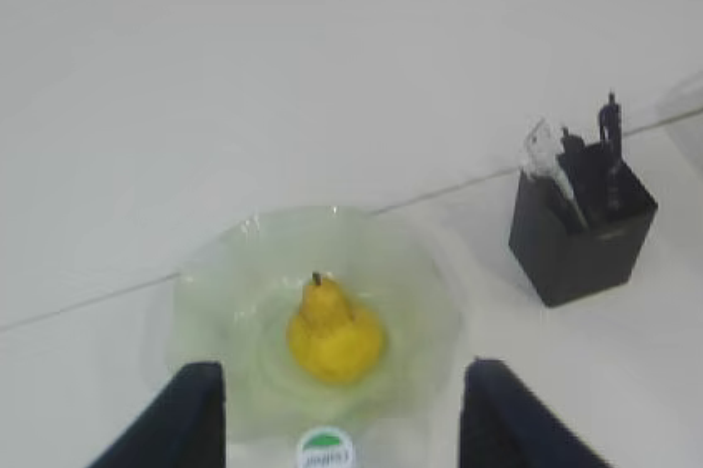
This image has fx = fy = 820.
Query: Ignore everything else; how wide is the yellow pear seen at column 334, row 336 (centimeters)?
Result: 6.9 centimeters.
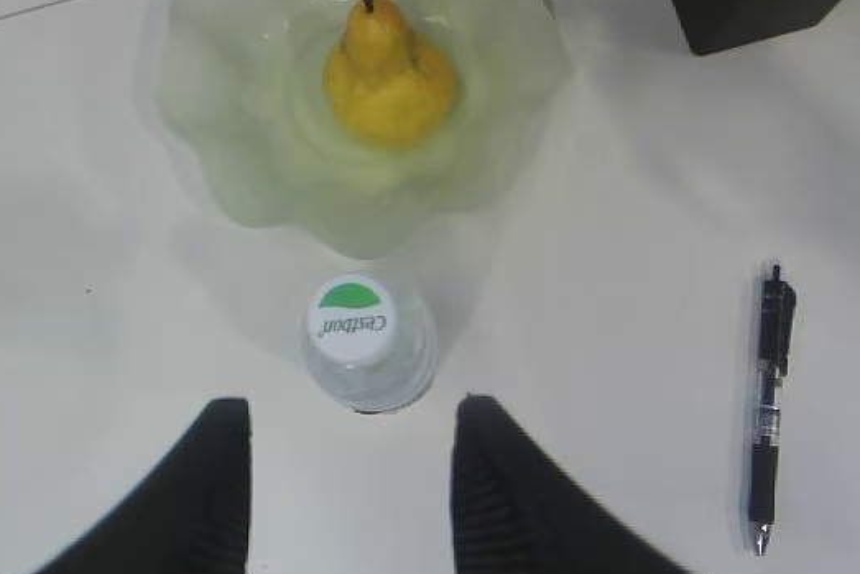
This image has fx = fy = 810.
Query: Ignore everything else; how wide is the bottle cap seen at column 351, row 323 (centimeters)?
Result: 3.1 centimeters.
